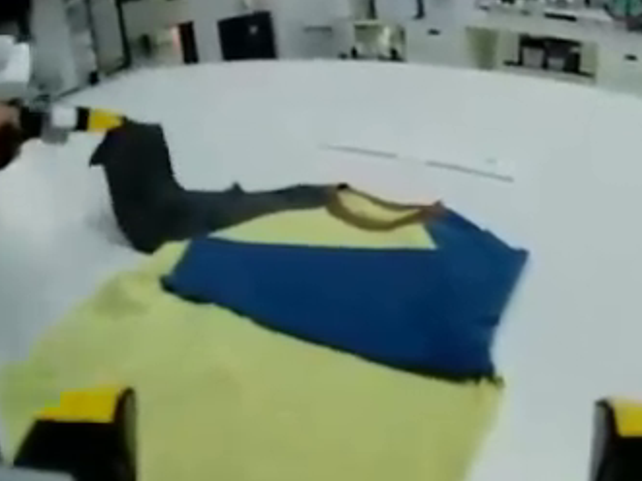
the shirt near x=301, y=369 depth estimate - 28 cm.
depth reading for the point at x=553, y=2 - 411 cm.
depth to the brownish collar near x=379, y=216 - 43 cm.
measured depth of the point at x=592, y=109 - 67 cm.
viewer distance to the point at x=452, y=216 - 41 cm.
the point at x=619, y=6 vs the point at x=179, y=322 closest - The point at x=179, y=322.
